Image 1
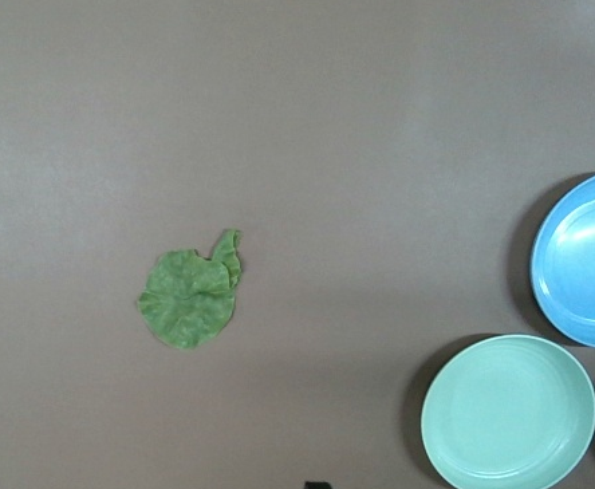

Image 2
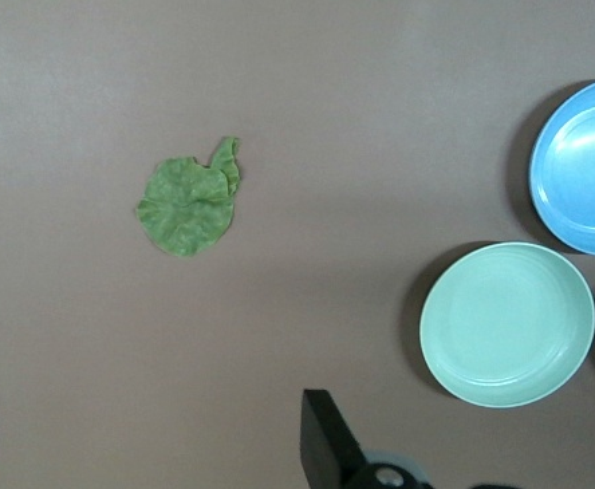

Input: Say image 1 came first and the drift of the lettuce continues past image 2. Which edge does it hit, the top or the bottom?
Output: the top
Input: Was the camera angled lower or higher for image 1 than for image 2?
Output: higher
